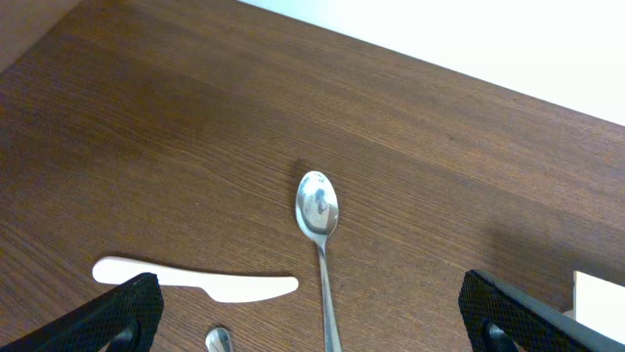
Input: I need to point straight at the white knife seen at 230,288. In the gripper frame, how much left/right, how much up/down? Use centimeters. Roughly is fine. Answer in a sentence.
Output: Shift 7 cm left and 14 cm down.
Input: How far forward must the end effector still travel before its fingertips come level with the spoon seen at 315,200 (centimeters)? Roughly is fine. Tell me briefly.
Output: 19 cm forward.
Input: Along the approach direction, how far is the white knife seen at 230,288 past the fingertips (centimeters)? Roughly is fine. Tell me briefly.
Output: 13 cm or so.
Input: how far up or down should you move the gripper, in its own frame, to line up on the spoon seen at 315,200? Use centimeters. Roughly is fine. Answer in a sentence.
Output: Move 8 cm down.
